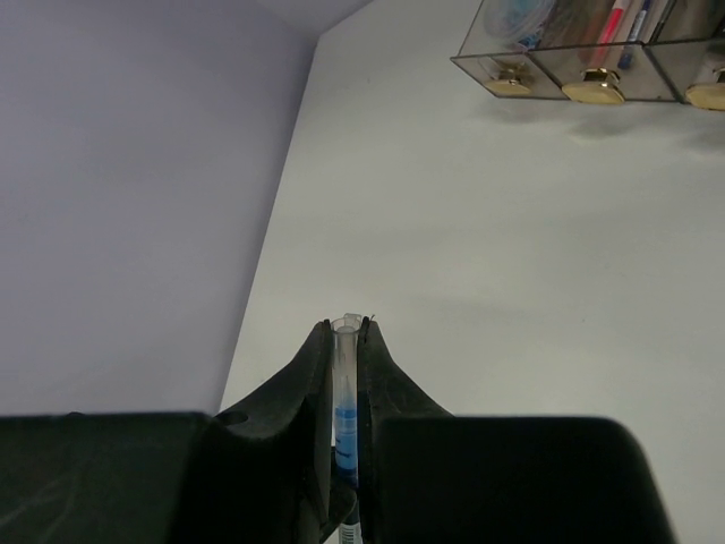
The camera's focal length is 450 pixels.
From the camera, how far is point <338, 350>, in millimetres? 142
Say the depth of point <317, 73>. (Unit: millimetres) 713
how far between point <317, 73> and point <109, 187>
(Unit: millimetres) 357
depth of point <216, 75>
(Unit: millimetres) 671
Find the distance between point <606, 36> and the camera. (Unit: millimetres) 323
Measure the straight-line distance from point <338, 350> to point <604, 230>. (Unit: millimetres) 236
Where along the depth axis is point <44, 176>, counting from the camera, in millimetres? 552
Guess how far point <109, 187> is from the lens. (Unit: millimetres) 595
